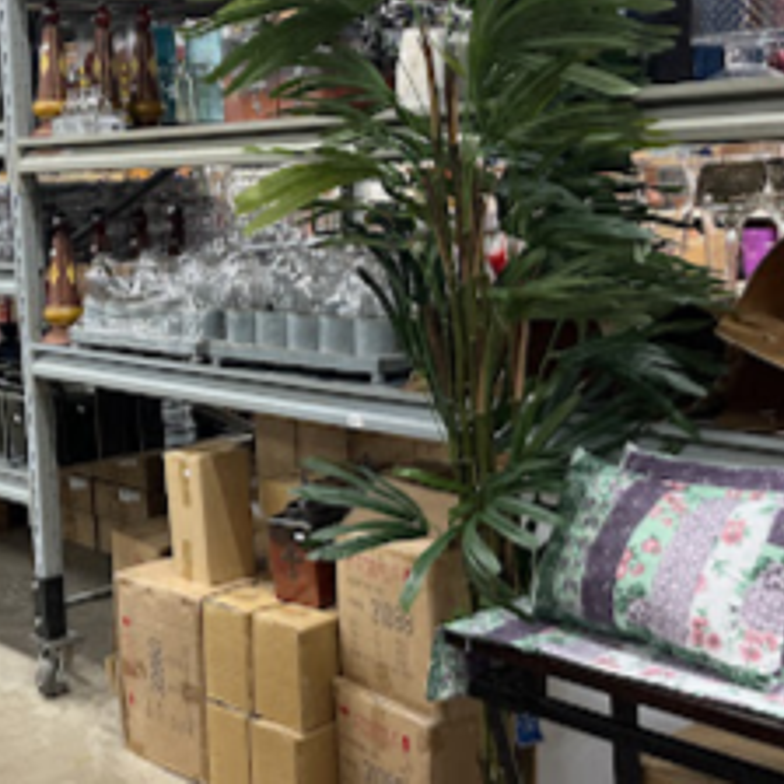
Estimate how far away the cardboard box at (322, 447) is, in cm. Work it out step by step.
Endpoints: (296, 443), (349, 443)
Real size ≈ 11.7 cm
Apparent size = 349 − 296 = 53 px
Focal length ≈ 1220 px
Depth = focal length × real size ÷ apparent size = 1220 × 11.7 ÷ 53 = 269.3 cm
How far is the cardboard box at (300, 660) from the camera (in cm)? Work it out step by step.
Endpoints: (295, 604), (295, 731)
Real size ≈ 25.2 cm
Apparent size = 731 − 604 = 127 px
Depth = focal length × real size ÷ apparent size = 1220 × 25.2 ÷ 127 = 242.1 cm
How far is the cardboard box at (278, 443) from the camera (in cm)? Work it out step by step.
Endpoints: (275, 416), (275, 479)
Real size ≈ 14.3 cm
Apparent size = 479 − 416 = 63 px
Depth = focal length × real size ÷ apparent size = 1220 × 14.3 ÷ 63 = 276.9 cm
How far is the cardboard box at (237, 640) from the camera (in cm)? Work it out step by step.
Endpoints: (259, 583), (229, 708)
Real size ≈ 26.6 cm
Apparent size = √((259 − 229)² + (708 − 583)²) = 129 px
Depth = focal length × real size ÷ apparent size = 1220 × 26.6 ÷ 129 = 251.6 cm
